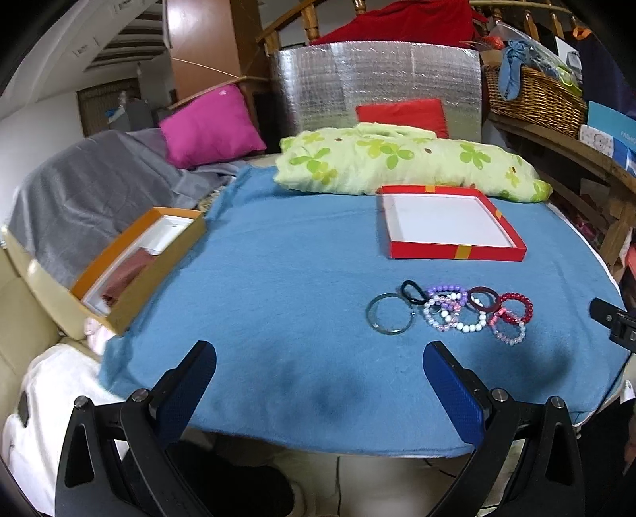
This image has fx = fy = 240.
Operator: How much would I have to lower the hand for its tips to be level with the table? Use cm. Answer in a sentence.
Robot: To bring its tips level with the table, the hand must descend 15.0 centimetres.
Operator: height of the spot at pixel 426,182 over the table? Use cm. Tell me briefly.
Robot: The spot at pixel 426,182 is 1.8 centimetres above the table.
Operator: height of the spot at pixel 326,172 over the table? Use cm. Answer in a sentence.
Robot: Relative to the table, the height of the spot at pixel 326,172 is 5.1 centimetres.
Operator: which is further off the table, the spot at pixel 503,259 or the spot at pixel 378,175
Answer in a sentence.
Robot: Of the spot at pixel 503,259 and the spot at pixel 378,175, the spot at pixel 378,175 is higher.
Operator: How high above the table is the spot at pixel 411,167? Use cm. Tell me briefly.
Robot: The spot at pixel 411,167 is 5.4 centimetres above the table.
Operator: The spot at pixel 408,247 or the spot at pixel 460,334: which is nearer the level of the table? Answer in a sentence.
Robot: Of the spot at pixel 408,247 and the spot at pixel 460,334, the spot at pixel 460,334 is lower.
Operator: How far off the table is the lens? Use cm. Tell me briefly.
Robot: The lens's height over the table is 26.3 centimetres.
